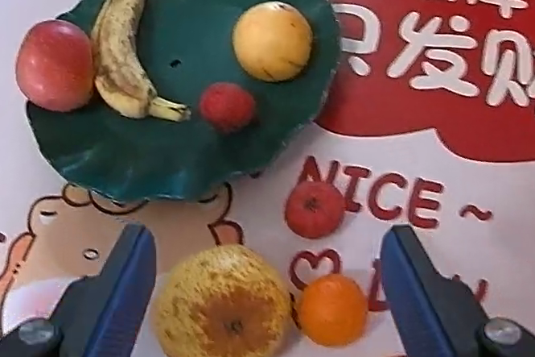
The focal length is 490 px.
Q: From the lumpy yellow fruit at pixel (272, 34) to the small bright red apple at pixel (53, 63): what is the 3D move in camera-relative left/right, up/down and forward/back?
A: 14.9 centimeters to the left; 1.7 centimeters down; 0.5 centimeters back
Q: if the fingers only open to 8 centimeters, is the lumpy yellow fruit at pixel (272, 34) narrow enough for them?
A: yes
